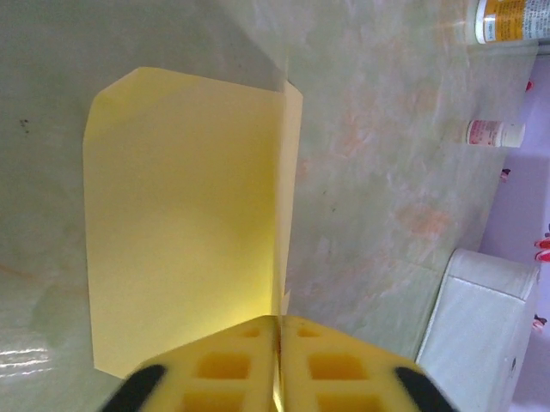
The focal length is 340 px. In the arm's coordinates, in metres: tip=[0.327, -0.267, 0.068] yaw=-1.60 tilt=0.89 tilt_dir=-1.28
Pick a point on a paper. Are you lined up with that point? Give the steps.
Paper: at (190, 154)
Where the gripper would land if it went straight down: (178, 261)
Error right in the image ≈ 0.008 m
Error up in the image ≈ 0.039 m
Image right, in the arm's axes = (cos(yaw), sin(yaw)) = (cos(-1.60), sin(-1.60)) = (-0.029, -1.000)
Image up, in the arm's axes = (-sin(yaw), cos(yaw)) = (1.000, -0.029)
Move = error right × image right + error up × image up = 0.008 × (-0.029, -1.000) + 0.039 × (1.000, -0.029) = (0.039, -0.009) m
Goal = tip + move = (0.327, -0.267) + (0.039, -0.009) = (0.366, -0.276) m
Distance to move = √(0.039² + (-0.009)²) = 0.040 m
Lined up (within 0.02 m)? 0.040 ≥ 0.02, so no
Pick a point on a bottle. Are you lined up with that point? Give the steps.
Bottle: at (485, 133)
Where the gripper would land if it went straight down: (178, 261)
Error right in the image ≈ 0.373 m
Error up in the image ≈ 0.037 m
Image right, in the arm's axes = (cos(yaw), sin(yaw)) = (cos(-1.60), sin(-1.60)) = (-0.029, -1.000)
Image up, in the arm's axes = (-sin(yaw), cos(yaw)) = (1.000, -0.029)
Move = error right × image right + error up × image up = 0.373 × (-0.029, -1.000) + 0.037 × (1.000, -0.029) = (0.026, -0.374) m
Goal = tip + move = (0.327, -0.267) + (0.026, -0.374) = (0.353, -0.641) m
Distance to move = √(0.026² + (-0.374)²) = 0.375 m
Lined up (within 0.02 m)? 0.375 ≥ 0.02, so no
